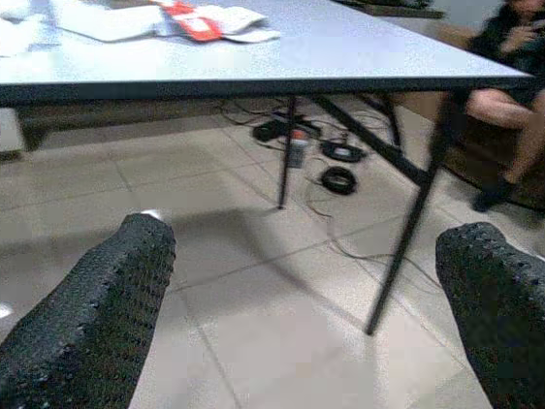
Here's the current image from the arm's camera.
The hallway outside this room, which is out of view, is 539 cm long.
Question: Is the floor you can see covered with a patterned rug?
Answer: No, the floor is bare, pale tile.

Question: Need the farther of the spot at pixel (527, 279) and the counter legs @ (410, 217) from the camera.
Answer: The counter legs @ (410, 217).

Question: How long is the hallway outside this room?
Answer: 539 cm.

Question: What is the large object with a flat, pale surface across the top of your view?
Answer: It is a table with a dark edge.

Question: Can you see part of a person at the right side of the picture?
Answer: Yes, partly.

